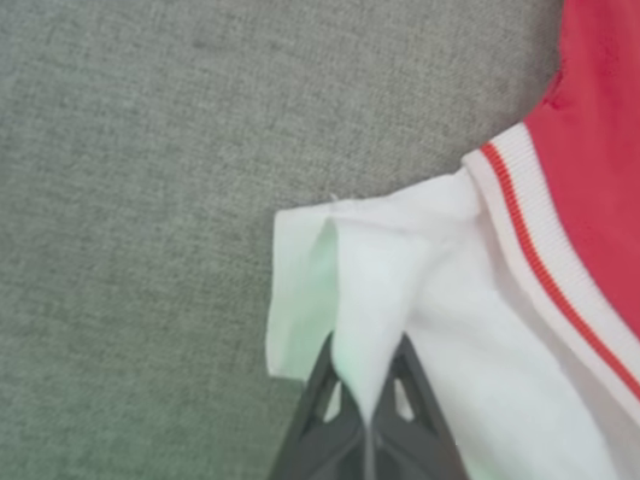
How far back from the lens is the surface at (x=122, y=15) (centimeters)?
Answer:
13.2
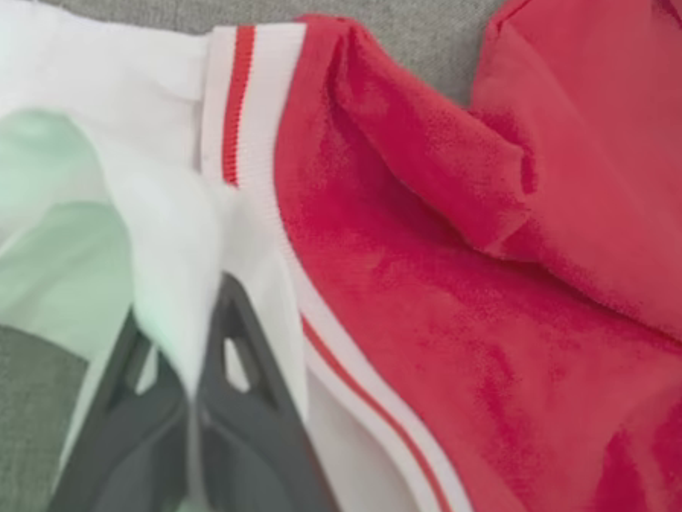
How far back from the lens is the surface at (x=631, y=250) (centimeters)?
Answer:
18.2
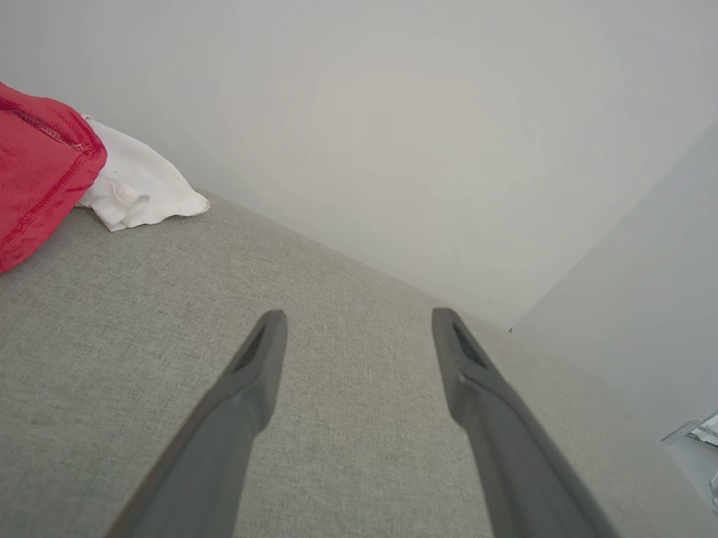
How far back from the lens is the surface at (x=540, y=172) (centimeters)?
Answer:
62.5
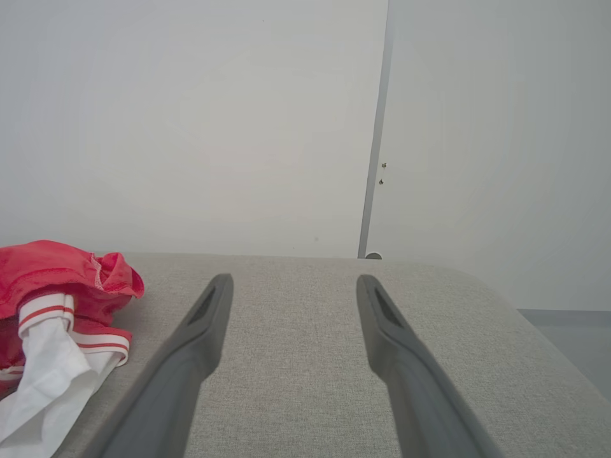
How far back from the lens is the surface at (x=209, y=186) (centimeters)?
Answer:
65.7
